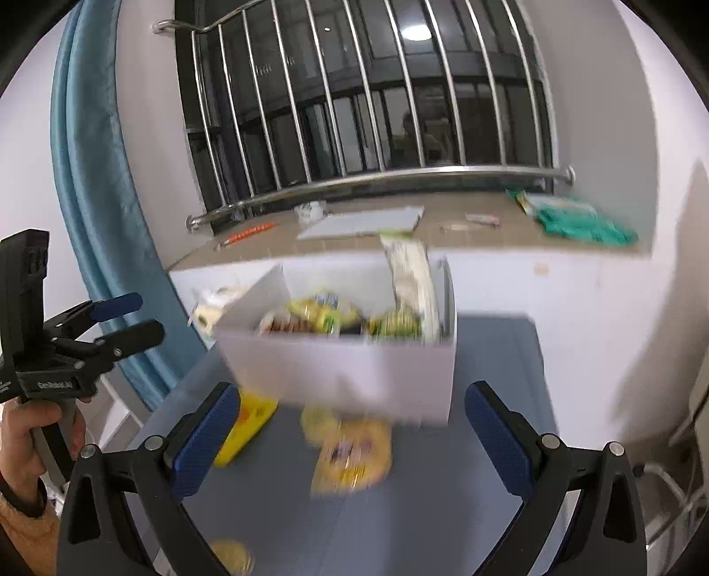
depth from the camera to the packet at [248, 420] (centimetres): 30.6
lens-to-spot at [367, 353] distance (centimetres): 24.3
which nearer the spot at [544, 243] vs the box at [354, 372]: box at [354, 372]
